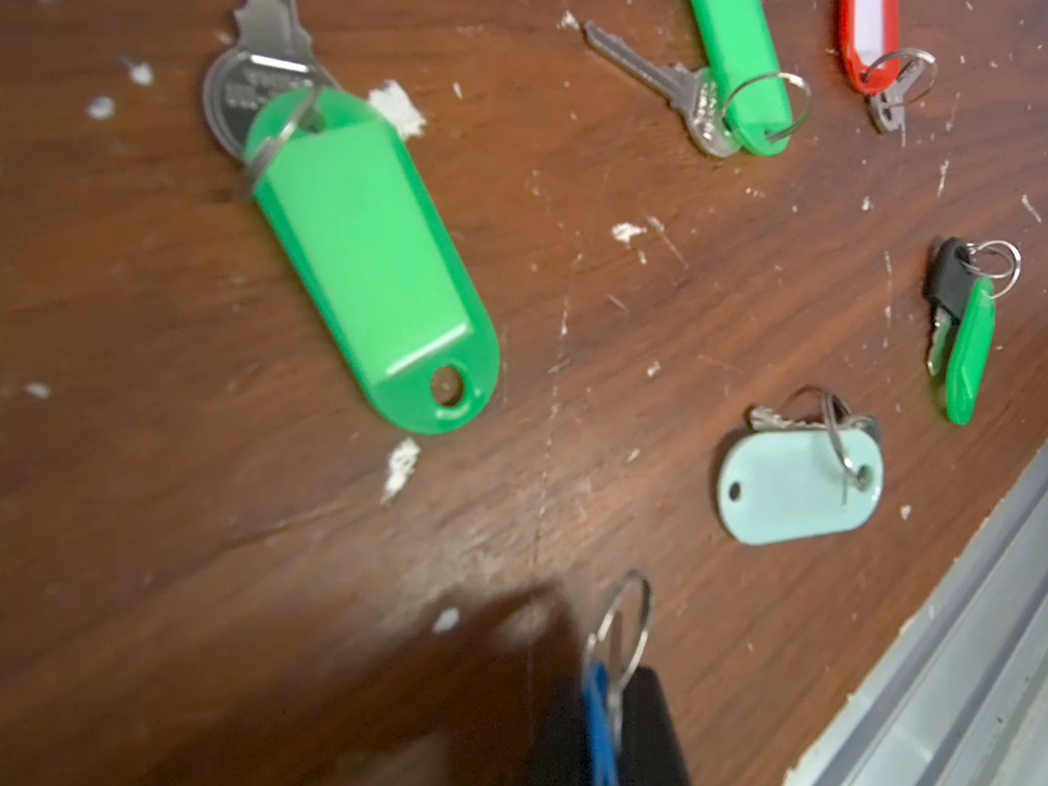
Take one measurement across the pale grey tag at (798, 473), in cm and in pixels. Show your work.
True size ≈ 2.3 cm
Edge pixels: (794, 430), (805, 537)
Apparent size = √((805 − 794)² + (537 − 430)²) = 108 px
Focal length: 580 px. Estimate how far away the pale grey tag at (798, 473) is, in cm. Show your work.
Depth = focal length × true size ÷ apparent size = 580 × 2.3 ÷ 108 = 12.4 cm
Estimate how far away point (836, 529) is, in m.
0.14
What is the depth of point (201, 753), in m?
0.07
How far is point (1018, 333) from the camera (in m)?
0.21
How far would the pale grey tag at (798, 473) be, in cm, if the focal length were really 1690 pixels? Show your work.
Depth = focal length × true size ÷ apparent size = 1690 × 2.3 ÷ 108 = 36.0 cm
